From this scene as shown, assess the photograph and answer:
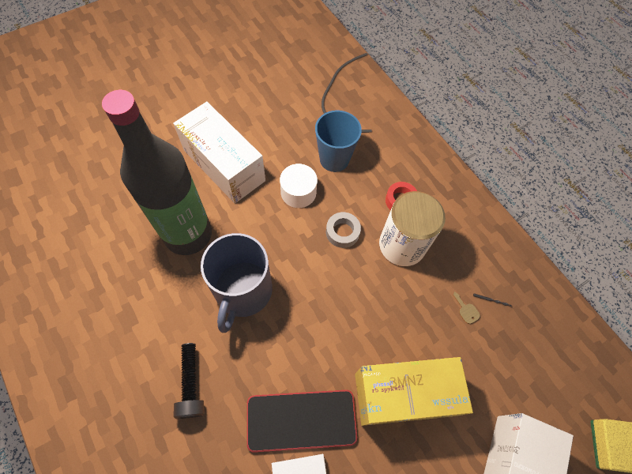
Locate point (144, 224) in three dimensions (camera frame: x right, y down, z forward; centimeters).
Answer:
(-27.1, -1.9, 71.5)

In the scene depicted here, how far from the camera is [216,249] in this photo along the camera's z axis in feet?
2.002

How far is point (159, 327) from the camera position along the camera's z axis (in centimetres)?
65.0

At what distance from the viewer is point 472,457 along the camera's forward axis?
59.5 centimetres

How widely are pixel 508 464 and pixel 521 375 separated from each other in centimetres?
14.6

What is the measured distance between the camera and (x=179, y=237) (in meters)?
0.638

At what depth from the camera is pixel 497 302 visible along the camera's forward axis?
68.0cm

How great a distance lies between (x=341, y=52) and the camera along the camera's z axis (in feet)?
2.889

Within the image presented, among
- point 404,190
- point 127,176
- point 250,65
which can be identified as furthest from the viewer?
point 250,65

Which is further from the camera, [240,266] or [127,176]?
[240,266]

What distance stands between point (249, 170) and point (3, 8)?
198.9cm

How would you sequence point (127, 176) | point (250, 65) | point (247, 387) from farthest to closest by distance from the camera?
point (250, 65) → point (247, 387) → point (127, 176)

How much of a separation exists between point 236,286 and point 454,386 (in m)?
0.330

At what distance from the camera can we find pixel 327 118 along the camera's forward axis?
72.2 cm

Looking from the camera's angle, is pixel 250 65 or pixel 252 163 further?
pixel 250 65

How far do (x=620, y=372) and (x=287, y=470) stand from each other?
0.486 m

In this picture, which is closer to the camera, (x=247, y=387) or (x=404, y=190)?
(x=247, y=387)

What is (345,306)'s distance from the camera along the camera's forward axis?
0.672 metres

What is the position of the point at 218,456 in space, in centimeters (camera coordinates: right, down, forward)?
(-12.6, 28.2, 58.5)

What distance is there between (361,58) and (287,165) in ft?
0.929

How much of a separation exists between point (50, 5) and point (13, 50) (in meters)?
1.432

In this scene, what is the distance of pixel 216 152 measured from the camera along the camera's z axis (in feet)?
2.254

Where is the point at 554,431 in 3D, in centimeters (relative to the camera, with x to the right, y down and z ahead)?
(28.4, 23.2, 54.1)
